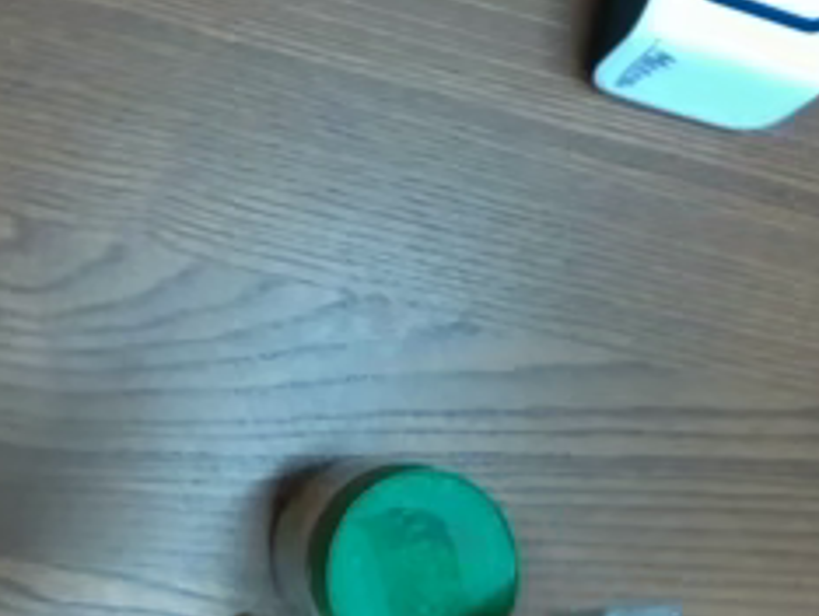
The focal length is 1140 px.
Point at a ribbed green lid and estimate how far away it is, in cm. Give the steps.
Position in the image: (411, 561)
Endpoints: (313, 570), (516, 570)
Size in pixels = 516 - 313 = 203 px
Physical size ≈ 6.8 cm
Depth = focal length × physical size / size in pixels = 1140 × 6.8 / 203 = 38.2 cm
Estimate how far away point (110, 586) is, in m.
0.423
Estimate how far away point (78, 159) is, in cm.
43.7
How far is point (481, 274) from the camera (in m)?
0.476
